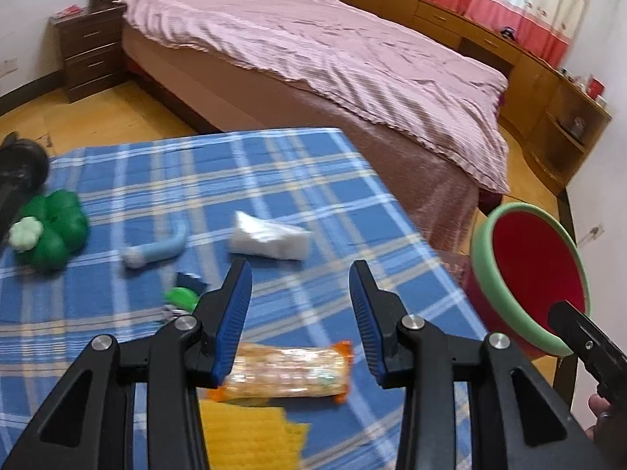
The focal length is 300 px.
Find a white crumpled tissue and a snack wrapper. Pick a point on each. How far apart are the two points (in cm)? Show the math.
White crumpled tissue: at (270, 241), depth ~ 25.3 cm
Snack wrapper: at (288, 370), depth ~ 17.8 cm
Difference across the image ~ 8.3 cm
Depth difference = 25.3 - 17.8 = 7.5 cm
Distance = sqrt(difference across the image**2 + depth difference**2) = sqrt(8.3**2 + 7.5**2) = 11.2 cm
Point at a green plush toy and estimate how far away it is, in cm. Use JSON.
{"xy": [52, 229], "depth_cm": 19.8}
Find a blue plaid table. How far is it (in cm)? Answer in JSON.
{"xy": [307, 181], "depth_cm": 35.6}
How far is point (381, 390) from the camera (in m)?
0.192
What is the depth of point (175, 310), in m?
0.196
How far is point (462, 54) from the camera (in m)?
2.380
